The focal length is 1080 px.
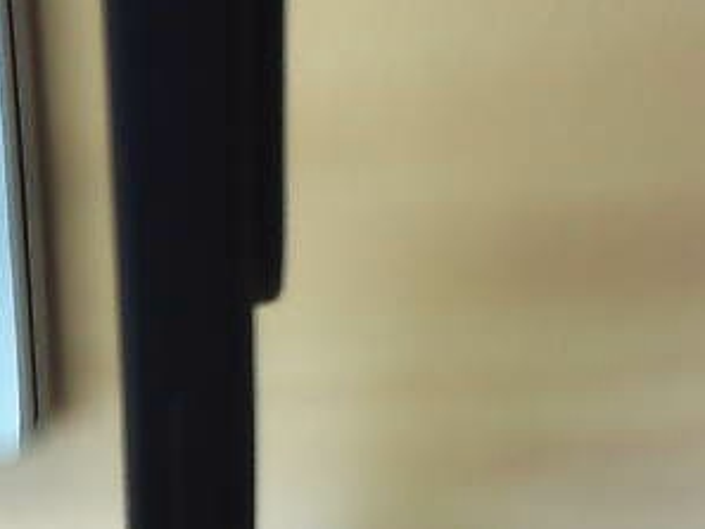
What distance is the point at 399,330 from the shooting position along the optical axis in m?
0.24

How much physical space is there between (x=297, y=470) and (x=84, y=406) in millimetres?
54

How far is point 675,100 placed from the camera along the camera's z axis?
0.23 meters

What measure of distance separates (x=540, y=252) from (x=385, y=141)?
0.04 m

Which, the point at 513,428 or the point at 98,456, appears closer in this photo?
the point at 513,428

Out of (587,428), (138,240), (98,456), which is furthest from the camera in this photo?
(98,456)

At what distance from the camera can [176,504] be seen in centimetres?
8.4

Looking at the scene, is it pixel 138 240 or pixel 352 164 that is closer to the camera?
pixel 138 240

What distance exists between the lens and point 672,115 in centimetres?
22.5

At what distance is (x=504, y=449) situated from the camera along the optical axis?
23.2cm

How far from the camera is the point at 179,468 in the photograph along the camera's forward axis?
8.3 cm

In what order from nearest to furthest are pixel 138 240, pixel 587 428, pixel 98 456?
pixel 138 240 → pixel 587 428 → pixel 98 456

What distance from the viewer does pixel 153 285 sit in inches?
3.07

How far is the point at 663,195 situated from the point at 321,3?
0.09m

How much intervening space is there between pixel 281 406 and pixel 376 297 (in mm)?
33

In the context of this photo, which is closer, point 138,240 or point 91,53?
point 138,240

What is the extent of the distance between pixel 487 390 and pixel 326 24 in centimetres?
8.9

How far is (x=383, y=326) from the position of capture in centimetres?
23.8

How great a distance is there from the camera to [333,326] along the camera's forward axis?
240mm

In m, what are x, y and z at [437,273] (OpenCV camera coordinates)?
(0.019, 0.002, 0.235)

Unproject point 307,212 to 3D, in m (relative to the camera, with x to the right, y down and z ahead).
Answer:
(-0.010, -0.012, 0.242)

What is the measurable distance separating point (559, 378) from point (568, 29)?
0.242 feet

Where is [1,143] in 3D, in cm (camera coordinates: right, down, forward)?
(-7.9, -2.7, 23.9)
